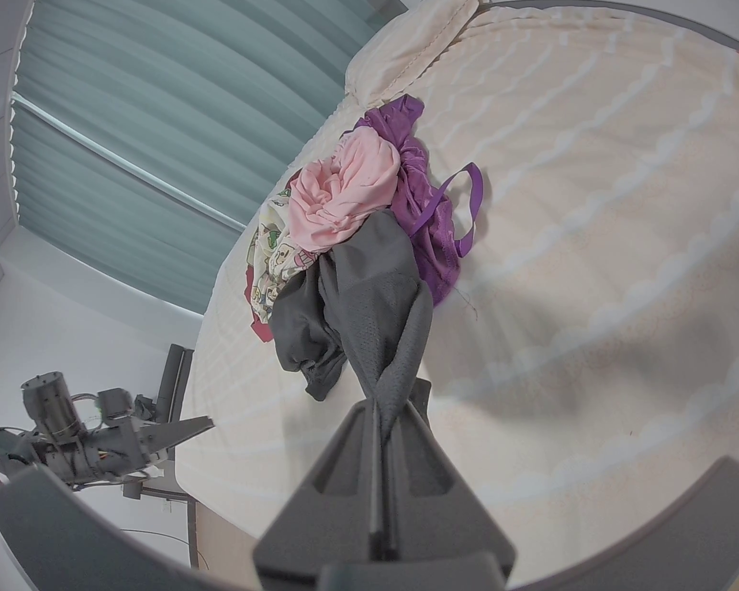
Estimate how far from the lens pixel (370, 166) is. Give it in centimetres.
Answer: Roughly 33.6 centimetres.
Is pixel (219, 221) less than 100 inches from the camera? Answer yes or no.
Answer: Yes
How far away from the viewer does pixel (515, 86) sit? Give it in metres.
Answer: Around 0.233 metres.
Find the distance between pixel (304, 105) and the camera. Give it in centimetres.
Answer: Maybe 120.3 centimetres.
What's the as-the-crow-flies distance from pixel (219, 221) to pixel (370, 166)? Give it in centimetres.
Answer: It comes to 189.3 centimetres.
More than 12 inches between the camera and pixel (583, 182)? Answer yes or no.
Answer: No
